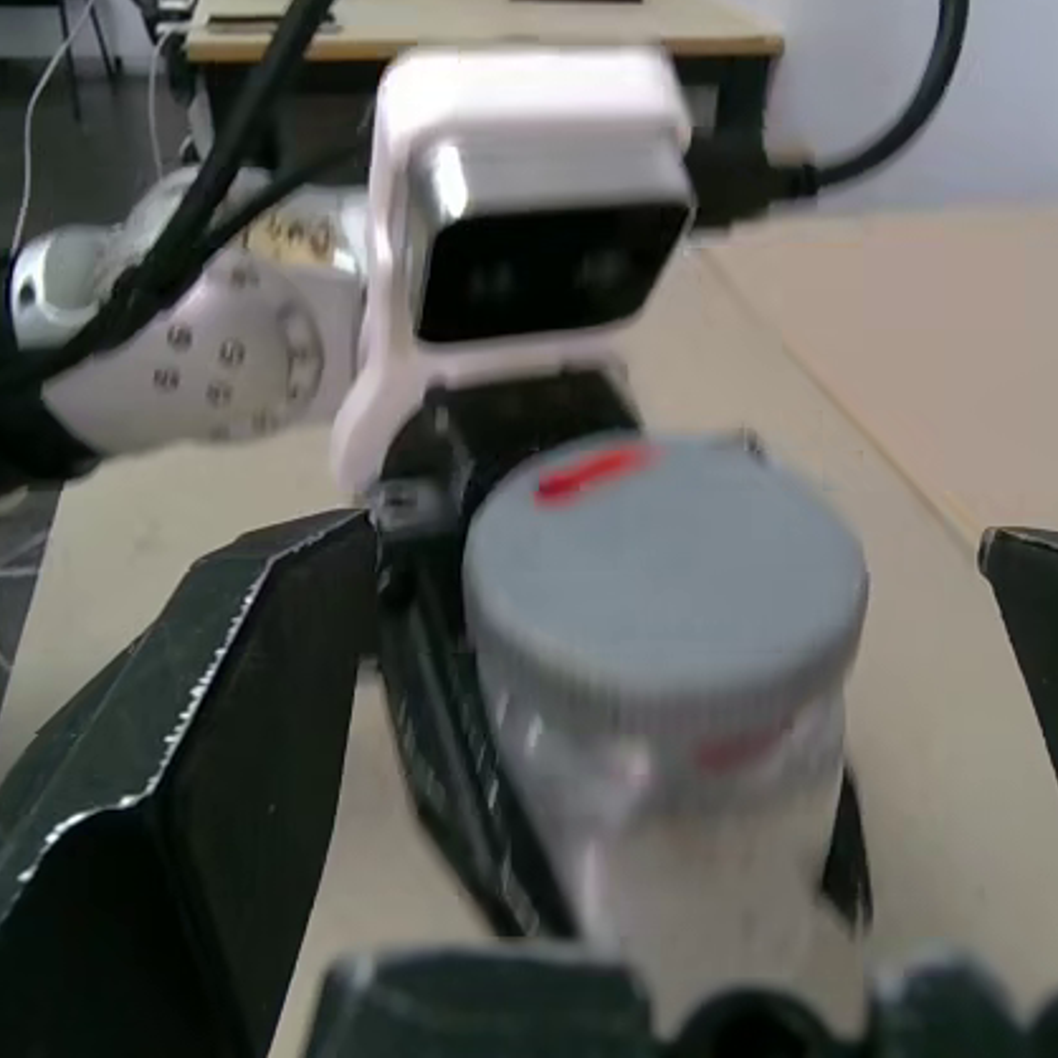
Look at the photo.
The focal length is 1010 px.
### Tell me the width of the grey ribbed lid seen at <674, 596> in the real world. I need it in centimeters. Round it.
5

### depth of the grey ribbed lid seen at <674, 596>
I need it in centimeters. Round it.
11

